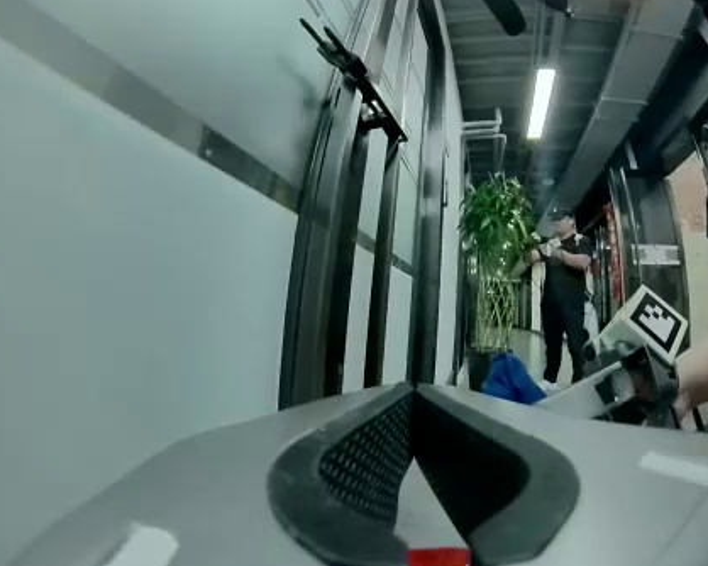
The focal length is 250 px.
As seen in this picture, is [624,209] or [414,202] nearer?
[414,202]

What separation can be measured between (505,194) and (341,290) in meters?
1.669

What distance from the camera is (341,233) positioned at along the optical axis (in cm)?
58.4

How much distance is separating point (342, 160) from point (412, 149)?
0.836m

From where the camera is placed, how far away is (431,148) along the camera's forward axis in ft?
4.264

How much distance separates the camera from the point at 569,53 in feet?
4.759

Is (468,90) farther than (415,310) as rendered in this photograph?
Yes

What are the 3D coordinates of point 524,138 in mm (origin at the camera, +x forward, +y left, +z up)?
(2929, -2496, 2221)

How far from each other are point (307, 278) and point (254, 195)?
0.497ft

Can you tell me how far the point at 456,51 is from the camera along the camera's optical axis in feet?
6.528

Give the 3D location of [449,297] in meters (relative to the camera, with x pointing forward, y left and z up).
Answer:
(1.890, -0.742, -0.120)

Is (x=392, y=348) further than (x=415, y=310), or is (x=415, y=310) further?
(x=415, y=310)

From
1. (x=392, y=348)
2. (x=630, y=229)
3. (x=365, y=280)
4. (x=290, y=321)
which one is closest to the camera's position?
(x=290, y=321)

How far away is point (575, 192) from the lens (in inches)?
132.58

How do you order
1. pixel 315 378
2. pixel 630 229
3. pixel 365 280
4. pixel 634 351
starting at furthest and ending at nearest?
1. pixel 630 229
2. pixel 365 280
3. pixel 315 378
4. pixel 634 351

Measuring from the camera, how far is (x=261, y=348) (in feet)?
1.341

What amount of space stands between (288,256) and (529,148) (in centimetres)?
442.8

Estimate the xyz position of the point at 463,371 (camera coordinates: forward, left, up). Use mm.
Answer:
(2384, -1087, -937)

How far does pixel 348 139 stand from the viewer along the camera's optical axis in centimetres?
43.2

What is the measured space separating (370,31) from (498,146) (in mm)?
3368

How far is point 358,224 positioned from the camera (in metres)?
0.648

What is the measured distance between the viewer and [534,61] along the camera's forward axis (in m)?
1.717

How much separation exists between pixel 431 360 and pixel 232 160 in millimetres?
1188
